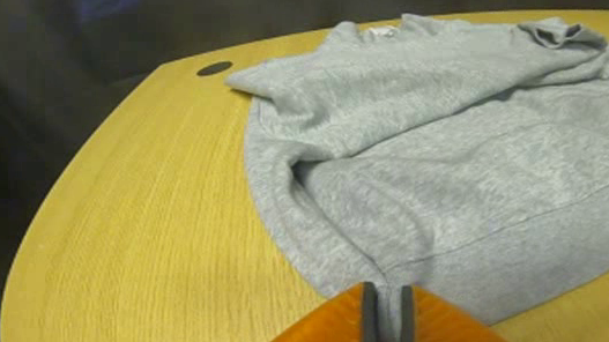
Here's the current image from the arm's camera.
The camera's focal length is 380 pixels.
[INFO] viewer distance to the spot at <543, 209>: 6.4 in
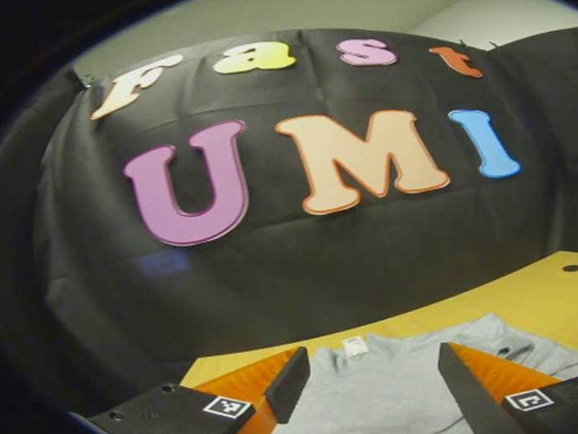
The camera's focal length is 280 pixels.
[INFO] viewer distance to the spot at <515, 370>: 2.3 in
